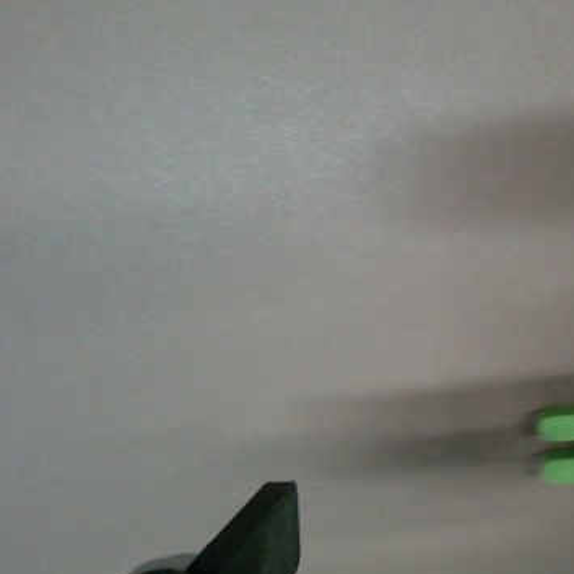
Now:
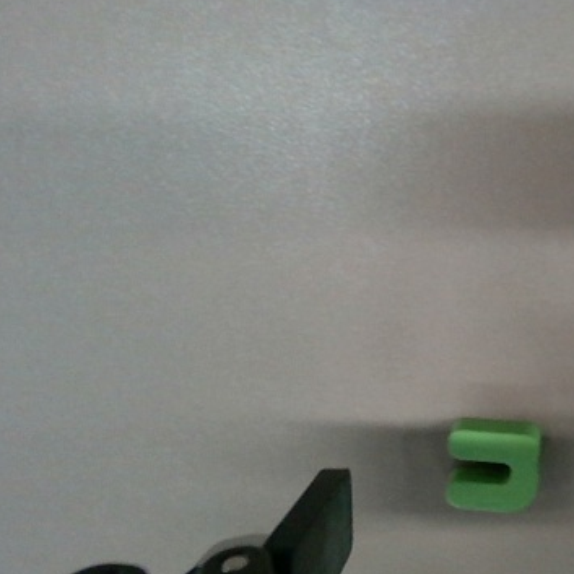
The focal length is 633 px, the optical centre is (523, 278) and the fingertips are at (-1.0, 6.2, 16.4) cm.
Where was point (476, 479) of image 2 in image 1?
[562, 456]
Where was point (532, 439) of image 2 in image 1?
out of view
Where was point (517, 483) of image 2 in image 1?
out of view
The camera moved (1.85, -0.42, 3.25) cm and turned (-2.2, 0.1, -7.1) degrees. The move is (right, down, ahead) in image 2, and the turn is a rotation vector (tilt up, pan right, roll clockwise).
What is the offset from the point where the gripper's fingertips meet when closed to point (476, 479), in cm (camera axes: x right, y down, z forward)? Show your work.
Same point in image 1: (562, 456)
Lens distortion: small
Without the rotation = (562, 456) rotated by (2.2, -0.1, 7.1) degrees = (540, 433)
Parallax in x = 540 - 476 = 64 px
Pixels from centre = 540 - 523 = 17 px
Depth = (focal length * move right - pixels from centre * move ahead) / parallax = (633 * 1.85 - 17 * 3.25) / 64 = (1171.05 - 55.25) / 64 = 1115.8 / 64 = 17.4 cm
Right of the camera = (x - centre x) * depth / focal length = (476 - 523) * 17.4 / 633 = -1.3 cm
Down from the camera = (y - centre y) * depth / focal length = (479 - 278) * 17.4 / 633 = 5.5 cm
Offset = (right, down, depth) - fingertips = (-1.3, 5.5, 17.4) - (-1.0, 6.2, 16.4) = (-0.3, -0.7, 1.0) cm
Between the fingers? maybe
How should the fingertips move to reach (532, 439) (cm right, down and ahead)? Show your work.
Same point in image 1: out of view, so can't triangulate
Depth by eye: about 16.6 cm
Right of the camera = (x - centre x) * depth / focal length = (532 - 523) * 16.6 / 633 = 0.2 cm
Down from the camera = (y - centre y) * depth / focal length = (439 - 278) * 16.6 / 633 = 4.2 cm
Offset = (right, down, depth) - fingertips = (0.2, 4.2, 16.6) - (-1.0, 6.2, 16.4) = (1.2, -2.0, 0.2) cm
Between the fingers? no
